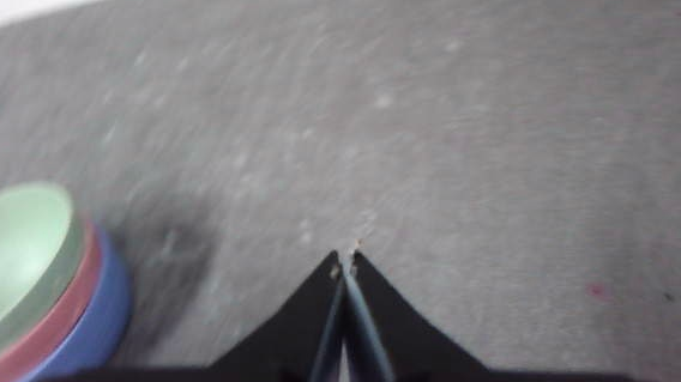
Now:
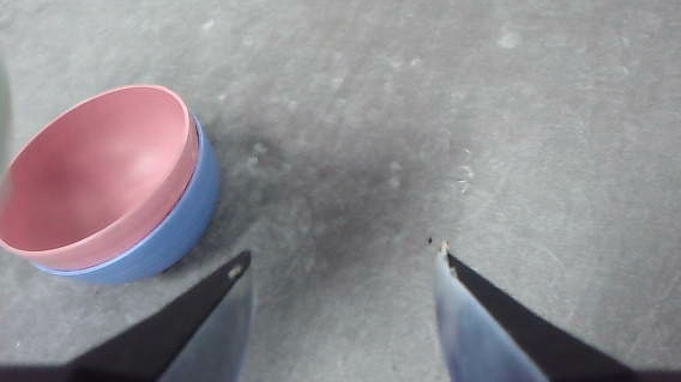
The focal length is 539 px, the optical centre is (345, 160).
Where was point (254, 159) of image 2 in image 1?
[169, 247]
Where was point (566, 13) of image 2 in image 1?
[427, 71]
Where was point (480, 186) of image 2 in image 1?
[382, 225]
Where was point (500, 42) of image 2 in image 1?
[377, 103]
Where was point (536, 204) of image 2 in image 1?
[432, 229]
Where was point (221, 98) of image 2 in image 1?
[128, 198]
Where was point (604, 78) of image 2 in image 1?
[467, 116]
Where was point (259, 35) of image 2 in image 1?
[160, 136]
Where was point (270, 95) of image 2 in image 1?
[177, 186]
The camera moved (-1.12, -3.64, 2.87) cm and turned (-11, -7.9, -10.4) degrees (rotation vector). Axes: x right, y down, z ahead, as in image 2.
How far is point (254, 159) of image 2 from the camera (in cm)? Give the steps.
Same point in image 1: (169, 247)
Lens distortion: small
Corrected for the turn = (169, 247) rotated by (11, 7.9, 10.4) degrees = (246, 117)
Disparity in y = 117 - 159 = -42 px
Pixels from centre = 117 - 160 = -43 px
Depth = (focal length * move down - pixels from centre * move ahead) / disparity = (539 * (-3.64) - (-43) * 2.87) / (-42) = (-1961.96 - (-123.41)) / (-42) = -1838.55 / (-42) = 43.8 cm
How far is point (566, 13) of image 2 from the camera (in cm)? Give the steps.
Same point in image 1: (427, 71)
Lens distortion: small
Corrected for the turn = (427, 71) rotated by (11, 7.9, 10.4) degrees = (537, -20)
Disparity in y = -20 - 13 = -33 px
Pixels from centre = -20 - 160 = -180 px
Depth = (focal length * move down - pixels from centre * move ahead) / disparity = (539 * (-3.64) - (-180) * 2.87) / (-33) = (-1961.96 - (-516.6)) / (-33) = -1445.36 / (-33) = 43.8 cm
